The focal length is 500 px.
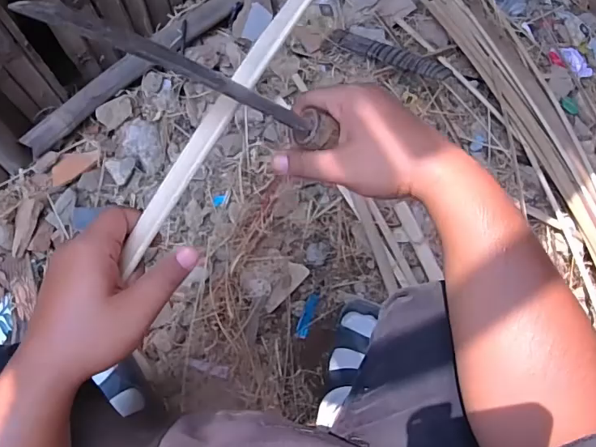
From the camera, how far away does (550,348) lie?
0.28 meters

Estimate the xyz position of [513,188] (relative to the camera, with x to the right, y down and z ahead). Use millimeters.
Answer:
(382, -69, 821)

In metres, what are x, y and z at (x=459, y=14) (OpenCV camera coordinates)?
(0.331, -0.420, 0.901)

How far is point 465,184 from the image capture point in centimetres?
32.3

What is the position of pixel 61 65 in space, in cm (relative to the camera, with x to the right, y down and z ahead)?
(-38.6, -27.9, 74.6)

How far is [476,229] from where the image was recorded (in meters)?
0.32

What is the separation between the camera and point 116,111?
0.75 meters

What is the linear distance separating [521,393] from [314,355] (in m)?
0.50

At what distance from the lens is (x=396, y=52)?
822 millimetres

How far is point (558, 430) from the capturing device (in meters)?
0.28

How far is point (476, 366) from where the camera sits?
0.31m

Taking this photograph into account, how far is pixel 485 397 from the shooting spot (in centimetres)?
30.6

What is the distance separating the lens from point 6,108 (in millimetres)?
651
